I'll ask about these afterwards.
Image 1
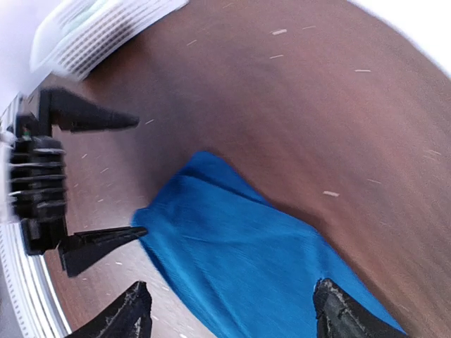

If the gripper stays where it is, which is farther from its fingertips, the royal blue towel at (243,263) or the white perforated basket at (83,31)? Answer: the white perforated basket
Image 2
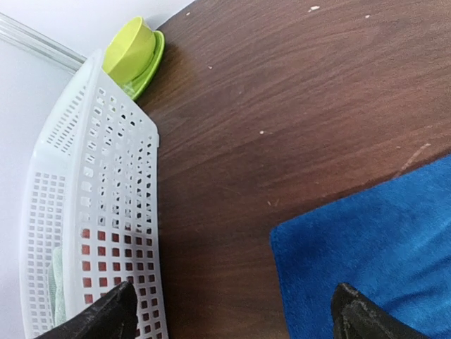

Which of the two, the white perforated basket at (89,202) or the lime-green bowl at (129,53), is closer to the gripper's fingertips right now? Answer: the white perforated basket
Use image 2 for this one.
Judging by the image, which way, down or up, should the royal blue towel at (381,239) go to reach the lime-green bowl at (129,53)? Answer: up
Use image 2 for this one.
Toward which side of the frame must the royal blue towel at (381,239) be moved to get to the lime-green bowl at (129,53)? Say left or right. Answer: left
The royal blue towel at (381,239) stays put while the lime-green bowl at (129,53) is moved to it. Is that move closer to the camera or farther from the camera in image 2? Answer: closer
